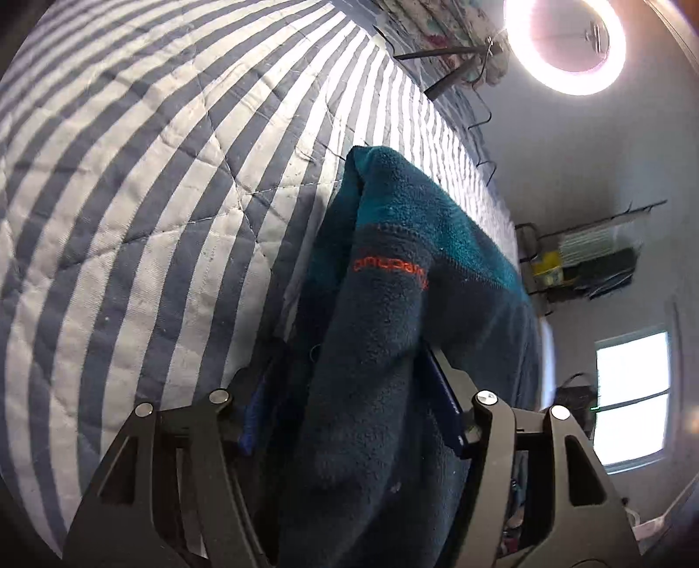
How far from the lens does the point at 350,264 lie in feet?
0.33

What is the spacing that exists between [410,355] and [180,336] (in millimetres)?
86

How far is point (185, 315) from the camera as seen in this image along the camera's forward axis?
8.7cm

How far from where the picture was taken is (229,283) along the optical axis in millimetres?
104

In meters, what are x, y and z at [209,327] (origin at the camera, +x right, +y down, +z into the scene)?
(-0.056, 0.019, 0.094)

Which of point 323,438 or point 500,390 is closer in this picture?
point 323,438

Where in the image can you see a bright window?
[634,393]

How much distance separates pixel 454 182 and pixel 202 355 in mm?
413

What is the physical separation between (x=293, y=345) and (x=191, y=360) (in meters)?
0.05

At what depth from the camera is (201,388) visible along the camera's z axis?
0.278 ft

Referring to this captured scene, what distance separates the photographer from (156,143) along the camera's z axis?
85 mm

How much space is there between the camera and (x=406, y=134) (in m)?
0.29

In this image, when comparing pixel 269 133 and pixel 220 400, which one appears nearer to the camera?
pixel 220 400

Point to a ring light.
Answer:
(568,44)

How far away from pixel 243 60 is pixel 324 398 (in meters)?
0.21

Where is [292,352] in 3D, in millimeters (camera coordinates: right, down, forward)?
(-27, 33, 114)

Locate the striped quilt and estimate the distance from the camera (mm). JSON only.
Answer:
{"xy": [131, 219], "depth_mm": 76}

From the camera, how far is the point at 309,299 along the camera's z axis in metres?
0.12

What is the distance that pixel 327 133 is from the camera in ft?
0.57

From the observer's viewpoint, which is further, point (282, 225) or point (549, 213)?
point (549, 213)
